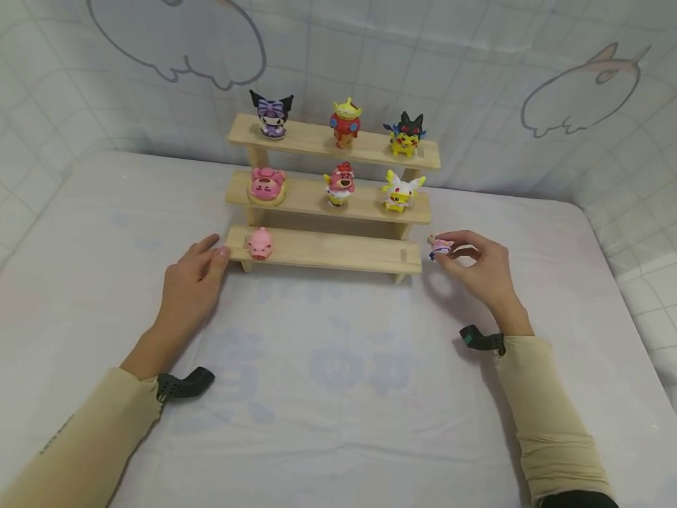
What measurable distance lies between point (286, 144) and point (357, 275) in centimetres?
24.5

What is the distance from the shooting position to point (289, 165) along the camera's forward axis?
2.116ft

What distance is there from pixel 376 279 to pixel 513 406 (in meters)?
0.28

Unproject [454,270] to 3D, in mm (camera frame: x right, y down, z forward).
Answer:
(167, 26, 457)

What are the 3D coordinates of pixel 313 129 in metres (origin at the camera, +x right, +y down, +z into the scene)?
(-0.034, -0.196, 0.472)

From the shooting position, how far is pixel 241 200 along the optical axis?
0.48m

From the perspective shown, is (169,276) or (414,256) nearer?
(169,276)

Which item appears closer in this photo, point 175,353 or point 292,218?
point 175,353

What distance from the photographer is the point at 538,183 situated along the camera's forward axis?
2.246 feet

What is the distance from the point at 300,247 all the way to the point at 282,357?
17.7cm

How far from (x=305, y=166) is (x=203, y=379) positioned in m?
0.43

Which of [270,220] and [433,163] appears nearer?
[433,163]

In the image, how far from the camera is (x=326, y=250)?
511 millimetres

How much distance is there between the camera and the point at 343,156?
0.47 meters

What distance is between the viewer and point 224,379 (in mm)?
448

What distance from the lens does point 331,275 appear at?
1.773ft

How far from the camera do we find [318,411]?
434mm

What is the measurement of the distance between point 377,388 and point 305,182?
0.35 metres

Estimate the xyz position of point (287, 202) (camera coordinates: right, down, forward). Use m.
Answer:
(-0.073, -0.083, 0.488)

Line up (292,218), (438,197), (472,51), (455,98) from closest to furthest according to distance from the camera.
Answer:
(472,51)
(455,98)
(292,218)
(438,197)

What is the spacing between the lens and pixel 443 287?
54.6cm

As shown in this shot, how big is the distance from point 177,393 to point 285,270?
0.735 ft

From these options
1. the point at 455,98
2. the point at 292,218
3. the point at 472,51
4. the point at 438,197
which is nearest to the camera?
the point at 472,51
